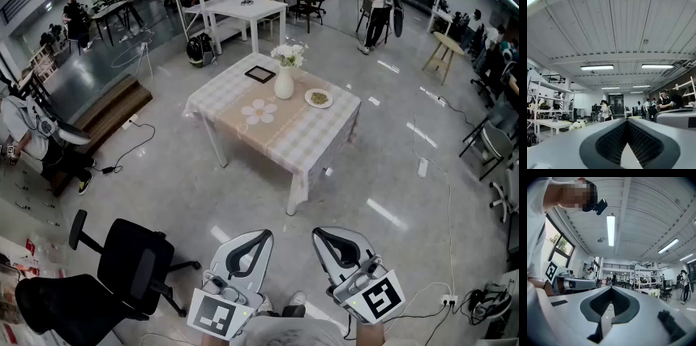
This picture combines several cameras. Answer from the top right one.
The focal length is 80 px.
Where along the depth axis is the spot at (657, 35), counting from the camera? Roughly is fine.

Approximately 1.8 meters

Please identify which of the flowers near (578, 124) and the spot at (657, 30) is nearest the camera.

The flowers near (578, 124)

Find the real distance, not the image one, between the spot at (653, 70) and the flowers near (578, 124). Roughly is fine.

Approximately 4.2 meters

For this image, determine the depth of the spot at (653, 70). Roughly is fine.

Approximately 3.9 meters

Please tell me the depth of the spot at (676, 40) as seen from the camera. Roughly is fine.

Approximately 1.8 meters

